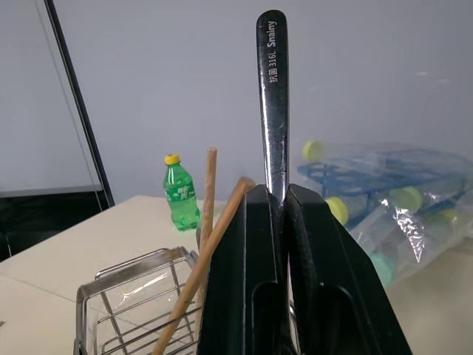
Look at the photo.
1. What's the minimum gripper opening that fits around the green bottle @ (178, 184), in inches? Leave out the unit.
2.4
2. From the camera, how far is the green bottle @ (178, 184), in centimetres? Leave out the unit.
59.9
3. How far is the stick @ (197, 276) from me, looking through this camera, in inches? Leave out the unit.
7.2
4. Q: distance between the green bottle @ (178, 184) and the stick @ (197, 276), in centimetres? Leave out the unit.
42.9
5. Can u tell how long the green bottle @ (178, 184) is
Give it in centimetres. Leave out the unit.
15.8
